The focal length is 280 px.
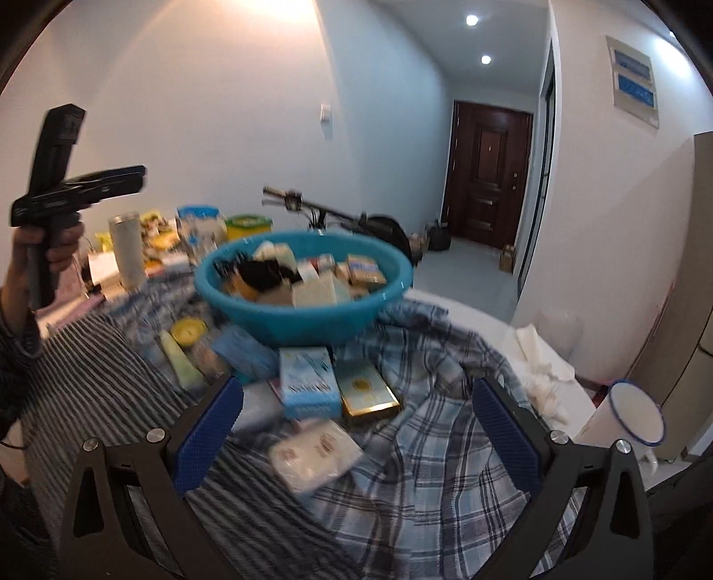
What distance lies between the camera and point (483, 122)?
9.854 feet

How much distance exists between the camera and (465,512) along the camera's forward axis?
0.574 ft

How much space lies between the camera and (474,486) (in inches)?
7.76

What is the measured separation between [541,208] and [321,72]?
91.42 inches

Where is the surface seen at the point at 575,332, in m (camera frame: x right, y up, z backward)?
(1.186, -0.187, -1.116)

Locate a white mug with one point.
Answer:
(632, 417)

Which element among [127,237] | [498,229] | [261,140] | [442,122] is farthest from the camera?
[498,229]

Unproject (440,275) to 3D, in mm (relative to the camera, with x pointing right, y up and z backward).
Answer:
(846, 217, -2645)

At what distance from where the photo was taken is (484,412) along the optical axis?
97 millimetres

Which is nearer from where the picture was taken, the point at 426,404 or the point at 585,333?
the point at 426,404

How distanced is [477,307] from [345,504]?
2.193 metres

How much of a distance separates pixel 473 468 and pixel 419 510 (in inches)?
2.56

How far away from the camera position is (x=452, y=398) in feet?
0.978

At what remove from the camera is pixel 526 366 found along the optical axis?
35.4 cm

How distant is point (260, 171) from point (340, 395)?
1.164m

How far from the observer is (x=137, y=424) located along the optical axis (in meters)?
0.171

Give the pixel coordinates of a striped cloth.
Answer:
(111, 401)

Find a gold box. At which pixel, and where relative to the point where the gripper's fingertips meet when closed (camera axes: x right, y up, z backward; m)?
[367,388], offset (0.012, -0.063, -0.162)

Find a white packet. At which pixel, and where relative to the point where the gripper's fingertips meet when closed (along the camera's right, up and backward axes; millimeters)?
(311,452), offset (-40, -102, -87)

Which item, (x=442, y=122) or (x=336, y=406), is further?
(x=442, y=122)

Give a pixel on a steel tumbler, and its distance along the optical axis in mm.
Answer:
[127,249], 435 mm

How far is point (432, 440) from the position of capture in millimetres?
254

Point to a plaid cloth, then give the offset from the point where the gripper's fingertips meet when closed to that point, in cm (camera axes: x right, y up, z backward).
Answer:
(424,468), offset (6.6, -13.1, -9.7)
